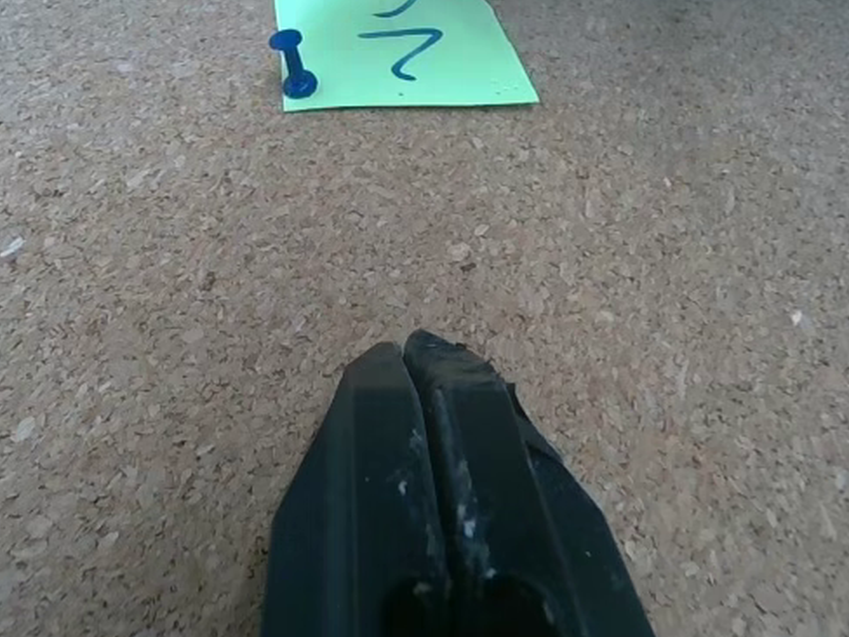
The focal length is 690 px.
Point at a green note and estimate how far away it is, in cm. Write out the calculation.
Position in the image: (397, 20)
Opposite edges: (275, 22), (494, 15)
Apparent span = √((494 - 275)² + (22 - 15)²) = 219 px
True span ≈ 5.4 cm
Distance from the camera = focal length × true span / apparent span = 690 × 5.4 / 219 = 17.0 cm
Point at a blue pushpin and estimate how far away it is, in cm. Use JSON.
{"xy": [298, 70], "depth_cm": 14.3}
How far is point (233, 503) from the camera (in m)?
0.09
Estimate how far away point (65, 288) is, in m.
0.11
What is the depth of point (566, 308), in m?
0.12
